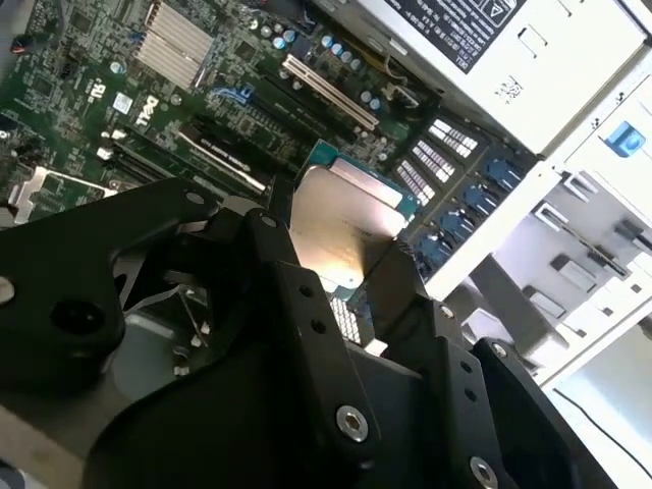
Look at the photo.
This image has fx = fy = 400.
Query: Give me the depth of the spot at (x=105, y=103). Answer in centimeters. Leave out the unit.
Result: 31.7
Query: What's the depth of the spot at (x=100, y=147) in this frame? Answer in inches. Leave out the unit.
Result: 12.4
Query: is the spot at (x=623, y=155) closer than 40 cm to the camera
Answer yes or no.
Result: Yes
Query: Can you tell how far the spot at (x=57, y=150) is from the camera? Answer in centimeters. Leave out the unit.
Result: 33.1
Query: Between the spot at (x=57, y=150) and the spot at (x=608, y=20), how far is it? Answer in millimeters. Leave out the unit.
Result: 381
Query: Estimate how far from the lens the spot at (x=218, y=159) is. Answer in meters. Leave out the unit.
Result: 0.271
